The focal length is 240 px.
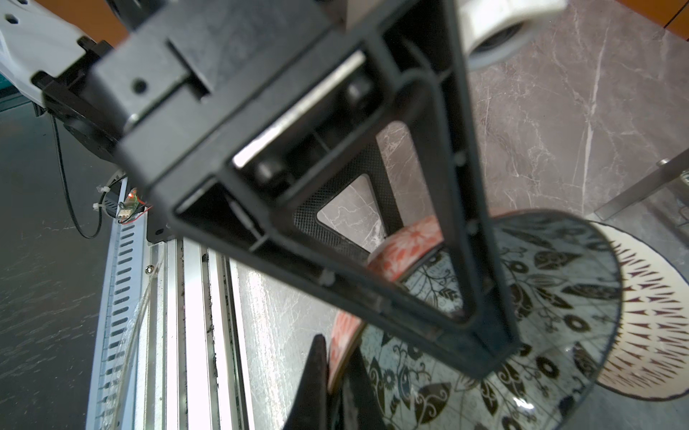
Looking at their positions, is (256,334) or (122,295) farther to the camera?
(122,295)

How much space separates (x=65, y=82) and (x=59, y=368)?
26.1cm

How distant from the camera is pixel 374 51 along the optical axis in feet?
0.15

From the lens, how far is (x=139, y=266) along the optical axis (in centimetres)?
28.7

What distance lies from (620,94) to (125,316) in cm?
67.4

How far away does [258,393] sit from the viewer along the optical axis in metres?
0.22

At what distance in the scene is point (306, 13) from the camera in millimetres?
46

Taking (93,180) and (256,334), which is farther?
(93,180)

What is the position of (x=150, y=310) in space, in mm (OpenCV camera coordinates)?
(-203, 102, 263)

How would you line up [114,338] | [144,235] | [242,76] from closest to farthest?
[242,76] → [114,338] → [144,235]

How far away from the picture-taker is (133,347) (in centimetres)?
24.7

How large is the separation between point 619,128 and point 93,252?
2.239ft

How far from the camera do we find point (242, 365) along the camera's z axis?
232 millimetres

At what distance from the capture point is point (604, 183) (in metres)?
0.28

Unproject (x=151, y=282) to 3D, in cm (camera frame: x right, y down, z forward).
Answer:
(-21.3, 7.8, 27.7)

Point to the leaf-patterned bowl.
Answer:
(540,297)

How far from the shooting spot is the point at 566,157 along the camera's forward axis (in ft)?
0.97

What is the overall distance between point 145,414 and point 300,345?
0.492ft
